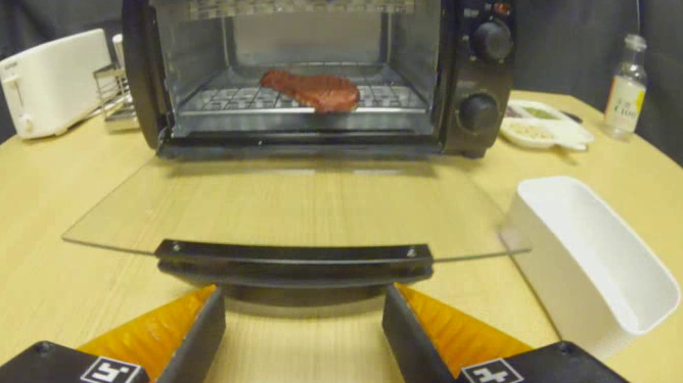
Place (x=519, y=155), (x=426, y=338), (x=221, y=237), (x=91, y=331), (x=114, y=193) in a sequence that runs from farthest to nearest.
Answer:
(x=519, y=155)
(x=114, y=193)
(x=221, y=237)
(x=91, y=331)
(x=426, y=338)

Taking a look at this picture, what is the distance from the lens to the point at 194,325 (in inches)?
4.20

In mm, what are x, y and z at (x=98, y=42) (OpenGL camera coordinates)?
(-434, 302, -409)

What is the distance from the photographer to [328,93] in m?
0.286

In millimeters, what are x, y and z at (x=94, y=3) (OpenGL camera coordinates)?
(-529, 460, -438)

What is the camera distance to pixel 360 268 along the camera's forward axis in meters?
0.144

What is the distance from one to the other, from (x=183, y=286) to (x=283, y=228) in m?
0.084

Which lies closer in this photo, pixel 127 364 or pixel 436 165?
pixel 127 364

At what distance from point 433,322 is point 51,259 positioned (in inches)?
10.19

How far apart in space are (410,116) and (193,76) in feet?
0.770

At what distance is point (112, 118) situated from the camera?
369mm

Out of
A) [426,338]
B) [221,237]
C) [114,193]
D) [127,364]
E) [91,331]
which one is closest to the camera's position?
[127,364]

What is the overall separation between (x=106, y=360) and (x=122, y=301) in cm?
11.4

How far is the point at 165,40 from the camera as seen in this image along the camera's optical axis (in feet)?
0.770

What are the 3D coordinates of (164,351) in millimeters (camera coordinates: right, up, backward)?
(-57, -64, -86)

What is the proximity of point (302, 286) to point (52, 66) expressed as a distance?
1.664 ft

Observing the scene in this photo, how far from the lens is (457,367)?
3.32 inches

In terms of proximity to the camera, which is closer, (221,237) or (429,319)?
(429,319)

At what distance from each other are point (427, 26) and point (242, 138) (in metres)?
0.213

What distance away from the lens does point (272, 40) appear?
0.409 metres

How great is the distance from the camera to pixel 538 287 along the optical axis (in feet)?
0.580

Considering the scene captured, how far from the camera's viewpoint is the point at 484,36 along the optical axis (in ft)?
0.721

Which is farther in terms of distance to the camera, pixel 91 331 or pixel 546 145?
pixel 546 145
